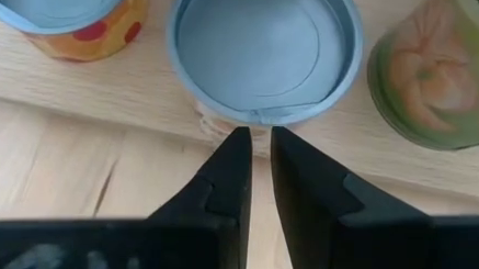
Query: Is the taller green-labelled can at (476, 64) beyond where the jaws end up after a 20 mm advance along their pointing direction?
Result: no
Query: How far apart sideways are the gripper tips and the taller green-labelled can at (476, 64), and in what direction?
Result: right by 65 mm
